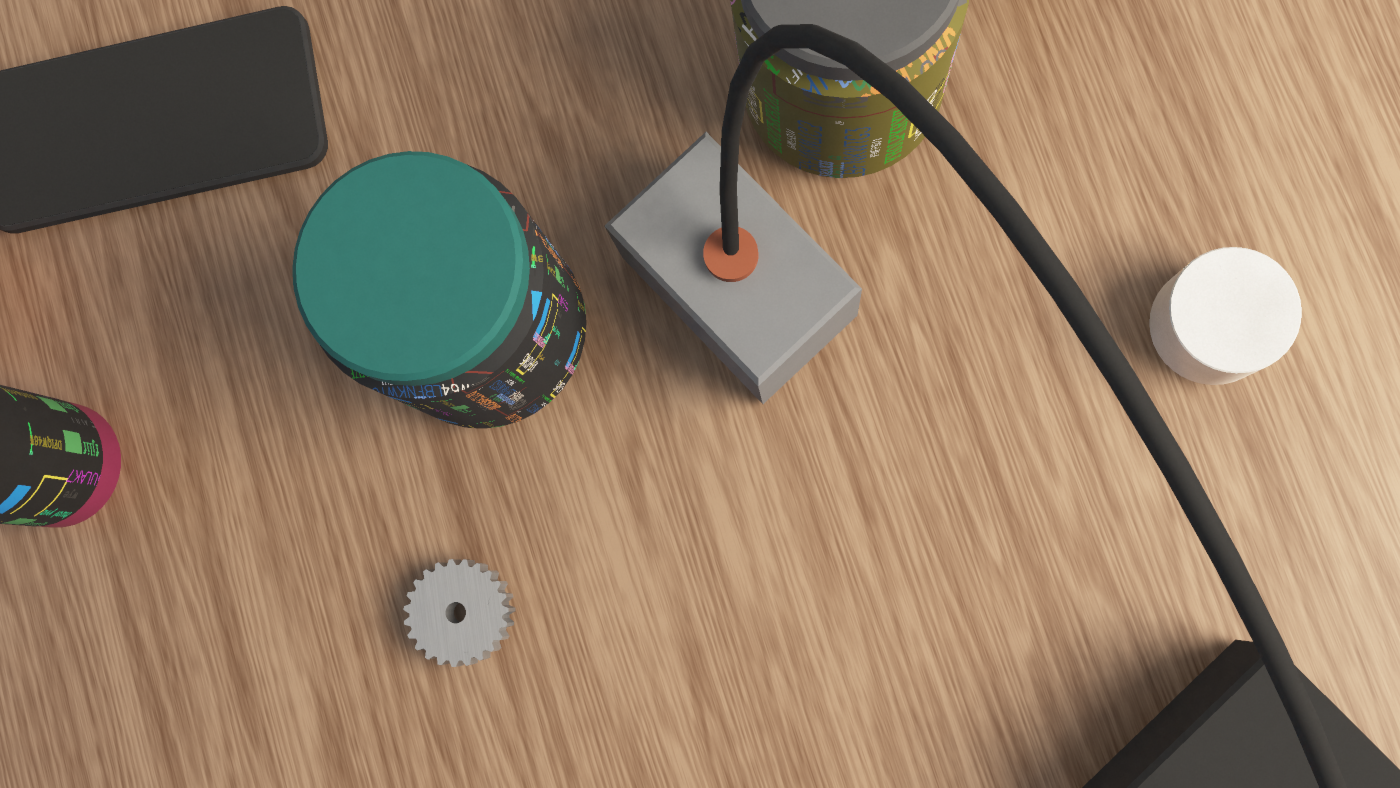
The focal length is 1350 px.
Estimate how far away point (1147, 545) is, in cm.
52.9
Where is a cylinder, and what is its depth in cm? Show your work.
Pixel: (1225, 316)
Opposite edges: (1162, 358), (1287, 275)
Apparent size = √((1287 − 1162)² + (358 − 275)²) = 150 px
True size ≈ 5.4 cm
Distance from the camera = focal length × true size ÷ apparent size = 1350 × 5.4 ÷ 150 = 48.6 cm
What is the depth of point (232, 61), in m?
0.580
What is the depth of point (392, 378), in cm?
44.5
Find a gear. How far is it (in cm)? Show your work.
Pixel: (441, 619)
Opposite edges: (459, 560), (459, 665)
Apparent size = 665 − 560 = 105 px
True size ≈ 4.1 cm
Distance from the camera = focal length × true size ÷ apparent size = 1350 × 4.1 ÷ 105 = 52.7 cm
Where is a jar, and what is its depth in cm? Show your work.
Pixel: (438, 290)
Opposite edges: (393, 398), (492, 177)
Apparent size = √((492 − 393)² + (398 − 177)²) = 242 px
True size ≈ 8.3 cm
Distance from the camera = focal length × true size ÷ apparent size = 1350 × 8.3 ÷ 242 = 46.3 cm
